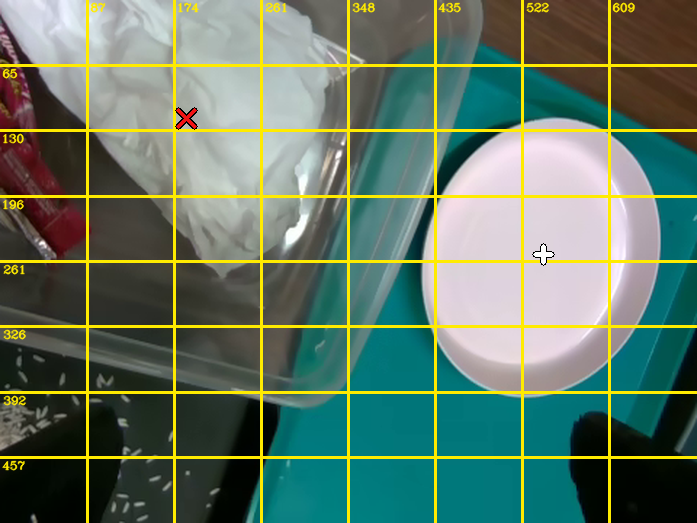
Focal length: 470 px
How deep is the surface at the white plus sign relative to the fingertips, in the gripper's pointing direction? 23.2 centimetres.
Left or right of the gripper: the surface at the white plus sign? Right.
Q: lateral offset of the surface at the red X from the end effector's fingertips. 7.5 centimetres left.
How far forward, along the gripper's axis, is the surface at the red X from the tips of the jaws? 15.4 centimetres.
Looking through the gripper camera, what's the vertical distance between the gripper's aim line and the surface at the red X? 3.6 centimetres up.
